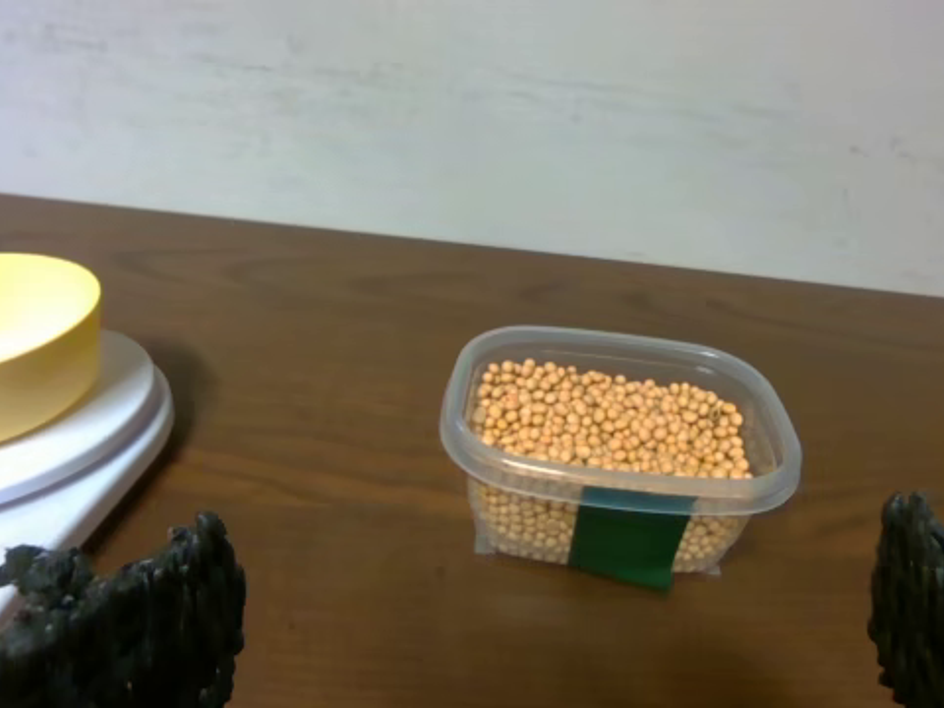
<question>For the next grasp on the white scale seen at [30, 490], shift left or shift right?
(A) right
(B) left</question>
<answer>B</answer>
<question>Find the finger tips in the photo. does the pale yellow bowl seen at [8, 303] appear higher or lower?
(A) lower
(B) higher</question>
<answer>B</answer>
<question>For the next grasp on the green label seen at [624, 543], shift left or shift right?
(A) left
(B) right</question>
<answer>B</answer>
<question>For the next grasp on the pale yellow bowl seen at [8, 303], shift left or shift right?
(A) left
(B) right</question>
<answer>A</answer>
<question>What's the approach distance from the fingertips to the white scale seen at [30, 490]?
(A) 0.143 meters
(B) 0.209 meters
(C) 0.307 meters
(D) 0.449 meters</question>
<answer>A</answer>
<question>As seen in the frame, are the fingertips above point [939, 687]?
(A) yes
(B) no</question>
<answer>A</answer>
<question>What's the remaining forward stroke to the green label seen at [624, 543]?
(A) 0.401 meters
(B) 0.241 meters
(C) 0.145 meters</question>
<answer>C</answer>
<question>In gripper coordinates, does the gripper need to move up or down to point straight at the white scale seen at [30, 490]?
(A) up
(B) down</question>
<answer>B</answer>
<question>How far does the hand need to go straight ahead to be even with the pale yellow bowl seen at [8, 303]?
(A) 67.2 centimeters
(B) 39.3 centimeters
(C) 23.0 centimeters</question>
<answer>C</answer>
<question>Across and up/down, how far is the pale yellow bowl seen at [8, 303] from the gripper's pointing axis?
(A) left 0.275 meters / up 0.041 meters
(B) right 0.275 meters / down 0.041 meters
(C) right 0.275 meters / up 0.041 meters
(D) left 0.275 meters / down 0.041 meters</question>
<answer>D</answer>
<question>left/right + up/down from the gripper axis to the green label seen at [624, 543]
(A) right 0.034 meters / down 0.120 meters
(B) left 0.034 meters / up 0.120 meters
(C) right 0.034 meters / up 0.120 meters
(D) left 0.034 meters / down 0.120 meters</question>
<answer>A</answer>
